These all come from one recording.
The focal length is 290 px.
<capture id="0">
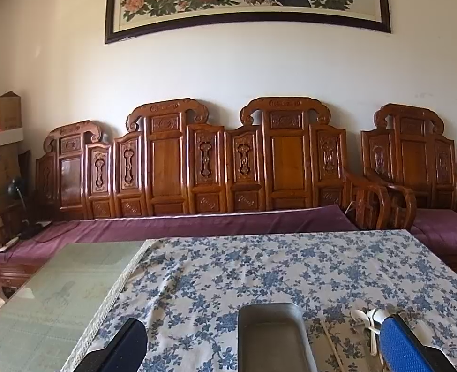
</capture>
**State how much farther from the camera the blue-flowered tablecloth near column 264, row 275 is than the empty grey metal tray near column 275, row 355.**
0.29 metres.

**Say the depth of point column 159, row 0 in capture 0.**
1.56 metres.

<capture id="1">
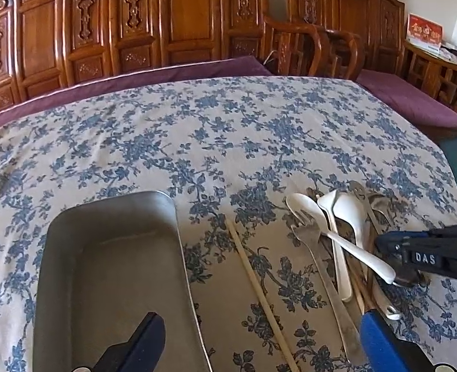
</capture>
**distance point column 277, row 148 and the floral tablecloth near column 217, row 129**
0.11 metres.

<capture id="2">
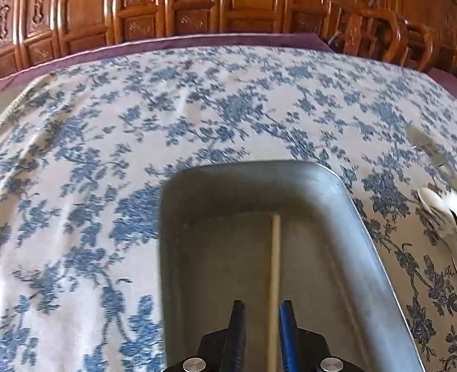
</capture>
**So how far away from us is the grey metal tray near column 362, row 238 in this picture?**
0.16 metres.

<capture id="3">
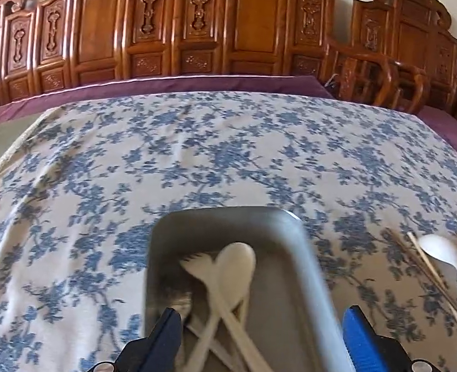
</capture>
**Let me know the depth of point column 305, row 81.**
1.15 metres.

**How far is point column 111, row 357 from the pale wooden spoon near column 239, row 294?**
0.12 metres.

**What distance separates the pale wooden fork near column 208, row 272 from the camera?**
0.22 metres.

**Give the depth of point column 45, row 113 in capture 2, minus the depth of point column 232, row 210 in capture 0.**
-1.27 metres.

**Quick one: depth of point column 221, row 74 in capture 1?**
1.07 metres.

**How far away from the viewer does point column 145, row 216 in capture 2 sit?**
0.23 metres.

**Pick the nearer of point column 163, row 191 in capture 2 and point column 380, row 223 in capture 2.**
Point column 163, row 191 in capture 2.

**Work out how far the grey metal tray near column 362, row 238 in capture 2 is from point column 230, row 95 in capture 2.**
0.29 metres.

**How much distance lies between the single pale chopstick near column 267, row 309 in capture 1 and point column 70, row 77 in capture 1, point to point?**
1.33 metres.

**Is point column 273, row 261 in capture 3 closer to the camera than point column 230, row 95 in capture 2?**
Yes.

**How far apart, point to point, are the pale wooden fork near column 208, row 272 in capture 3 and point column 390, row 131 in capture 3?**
0.54 metres.

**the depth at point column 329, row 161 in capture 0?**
1.60 metres.

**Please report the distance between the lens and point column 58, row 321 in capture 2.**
0.16 metres.

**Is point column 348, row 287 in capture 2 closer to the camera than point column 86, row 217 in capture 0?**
Yes.

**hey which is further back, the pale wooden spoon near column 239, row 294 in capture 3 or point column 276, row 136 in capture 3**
Point column 276, row 136 in capture 3.

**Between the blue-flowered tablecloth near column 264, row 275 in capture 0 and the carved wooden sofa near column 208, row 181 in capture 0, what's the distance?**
0.99 metres.

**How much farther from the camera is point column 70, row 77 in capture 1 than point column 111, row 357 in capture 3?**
0.94 metres.

